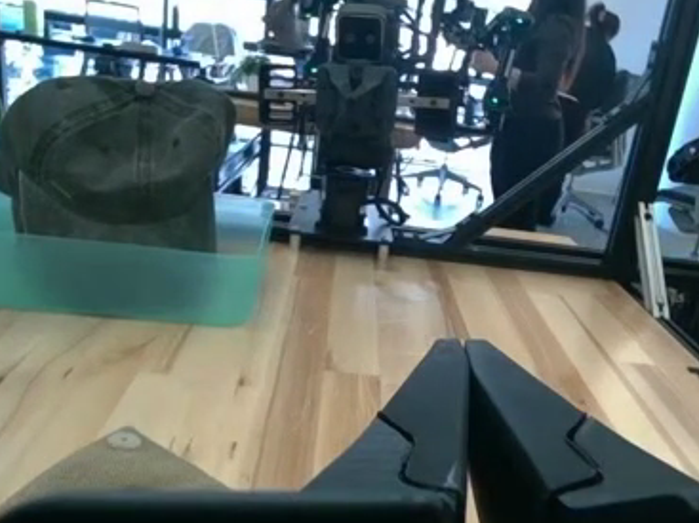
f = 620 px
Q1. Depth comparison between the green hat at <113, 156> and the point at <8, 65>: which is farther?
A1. point at <8, 65>

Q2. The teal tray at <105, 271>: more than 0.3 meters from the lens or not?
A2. Yes

